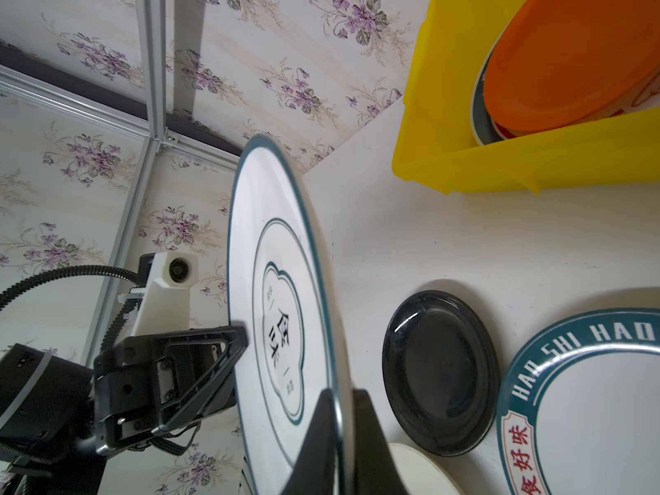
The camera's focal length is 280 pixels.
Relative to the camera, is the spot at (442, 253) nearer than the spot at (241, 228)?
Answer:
No
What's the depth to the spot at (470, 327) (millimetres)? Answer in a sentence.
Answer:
Looking through the camera, the spot at (470, 327) is about 261 millimeters away.
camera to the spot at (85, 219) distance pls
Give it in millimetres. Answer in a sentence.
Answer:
The camera is separated from the spot at (85, 219) by 672 millimeters.
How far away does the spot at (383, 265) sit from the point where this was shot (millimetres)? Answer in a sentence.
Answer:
The image puts the spot at (383, 265) at a depth of 423 millimeters.
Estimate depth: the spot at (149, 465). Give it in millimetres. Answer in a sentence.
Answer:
The distance from the camera to the spot at (149, 465) is 678 millimeters.
